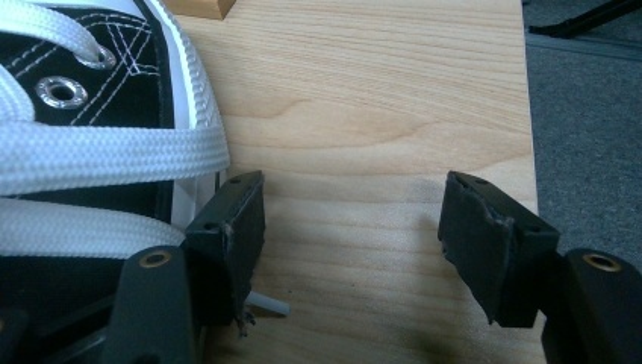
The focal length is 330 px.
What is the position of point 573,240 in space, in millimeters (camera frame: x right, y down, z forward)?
(534, 124, 690)

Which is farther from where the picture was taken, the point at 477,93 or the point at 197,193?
the point at 477,93

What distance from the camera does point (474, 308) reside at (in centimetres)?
9.8

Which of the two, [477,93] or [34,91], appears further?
[477,93]

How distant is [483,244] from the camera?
0.238 ft

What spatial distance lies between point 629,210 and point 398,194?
2.900ft

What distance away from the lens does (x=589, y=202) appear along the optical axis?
0.731m

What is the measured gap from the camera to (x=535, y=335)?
0.090m

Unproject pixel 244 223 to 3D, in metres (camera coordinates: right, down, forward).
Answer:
(-0.017, 0.010, 0.076)

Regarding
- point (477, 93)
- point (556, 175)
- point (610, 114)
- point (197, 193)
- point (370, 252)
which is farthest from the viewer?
point (610, 114)

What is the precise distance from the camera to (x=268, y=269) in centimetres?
10.6

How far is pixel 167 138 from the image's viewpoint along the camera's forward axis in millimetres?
76

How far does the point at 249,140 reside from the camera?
0.132m

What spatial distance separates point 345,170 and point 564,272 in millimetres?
75

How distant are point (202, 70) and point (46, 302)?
3.44 inches

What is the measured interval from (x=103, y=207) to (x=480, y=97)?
13.9 centimetres

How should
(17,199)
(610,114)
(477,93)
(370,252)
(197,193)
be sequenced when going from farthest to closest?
(610,114) > (477,93) > (370,252) > (197,193) > (17,199)

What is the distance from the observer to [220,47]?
0.529 ft

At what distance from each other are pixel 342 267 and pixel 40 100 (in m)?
0.092

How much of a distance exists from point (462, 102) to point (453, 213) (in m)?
0.071

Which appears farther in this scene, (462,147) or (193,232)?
(462,147)

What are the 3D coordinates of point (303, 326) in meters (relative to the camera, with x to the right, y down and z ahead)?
(-0.005, 0.043, 0.097)

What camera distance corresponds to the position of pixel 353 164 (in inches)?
4.89
